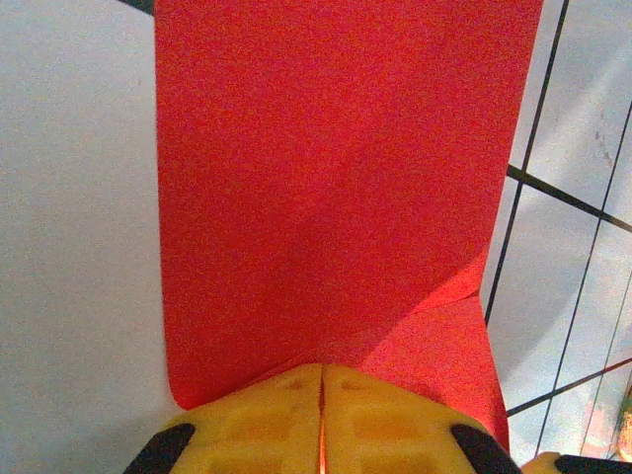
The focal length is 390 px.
From where the picture was taken, the spot at pixel (148, 112) is about 5.9 centimeters away.
The camera is separated from the spot at pixel (599, 320) by 24.4 centimeters.
As for the spot at pixel (479, 398) and the spot at pixel (135, 399), the farther away is the spot at pixel (479, 398).
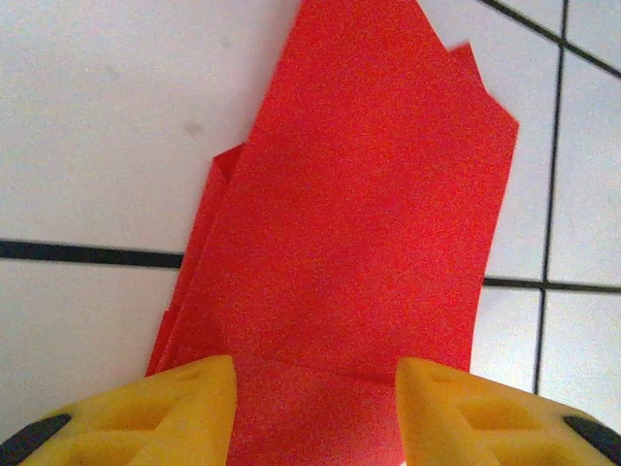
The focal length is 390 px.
From where the picture was taken, the spot at pixel (97, 135) is about 8.1 centimeters away.
The camera is separated from the spot at pixel (593, 101) by 16.8 centimeters.
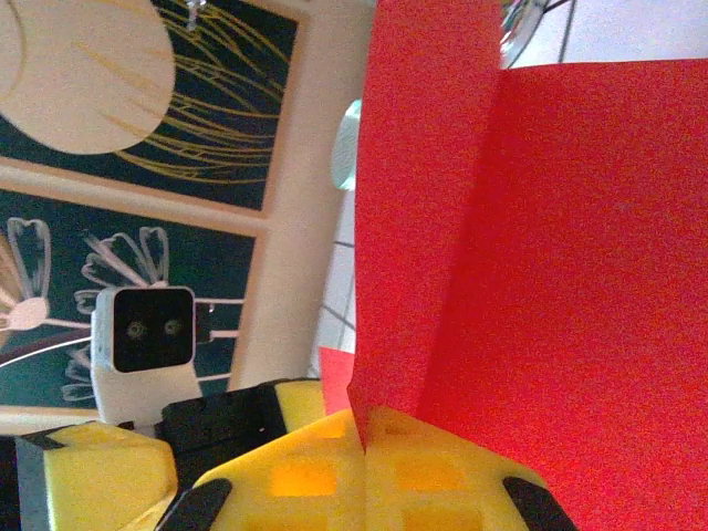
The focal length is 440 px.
From where the picture was taken, the spot at pixel (115, 505) is about 12.5 centimeters away.
The camera is separated from the spot at pixel (526, 416) by 13.1 centimeters.
